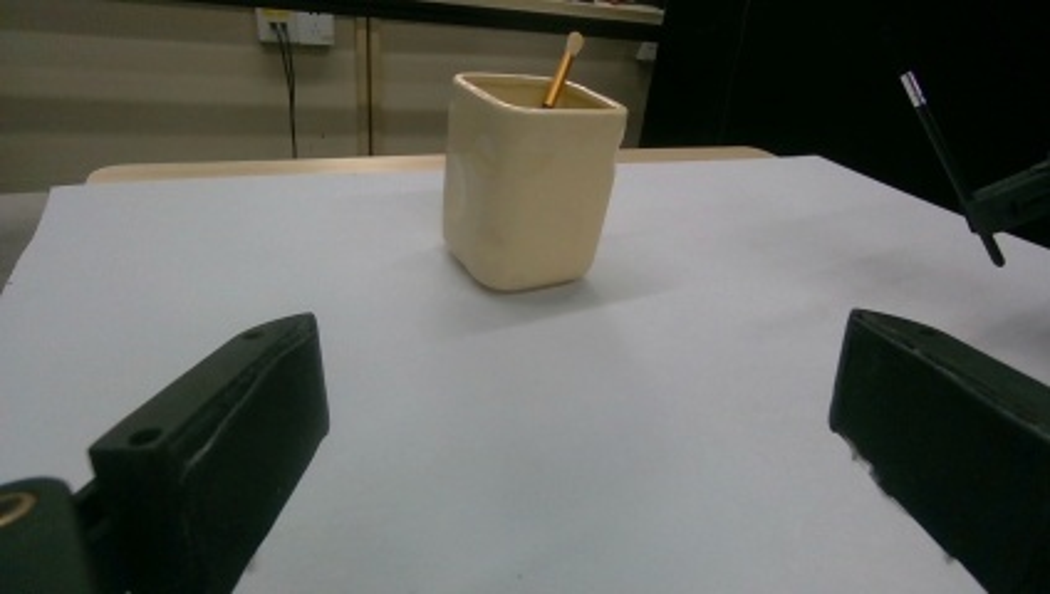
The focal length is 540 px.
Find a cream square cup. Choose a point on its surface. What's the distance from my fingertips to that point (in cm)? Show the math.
Where the fingertips would meet: pixel (575, 327), depth ≈ 11.2 cm
Cream square cup: pixel (533, 179), depth ≈ 27.9 cm
Ahead = object depth − fingertip depth = 27.9 − 11.2 = 16.7 cm
Right of the fingertips ≈ -0.6 cm
Down from the fingertips ≈ -6.7 cm
Total distance = √(ahead² + right² + down²) = √(16.7² + (-0.6)² + (-6.7)²) = 18.0 cm
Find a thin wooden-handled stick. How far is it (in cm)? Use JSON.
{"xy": [563, 68], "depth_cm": 33.2}
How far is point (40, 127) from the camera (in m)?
1.119
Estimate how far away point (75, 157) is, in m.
1.172
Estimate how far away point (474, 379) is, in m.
0.254
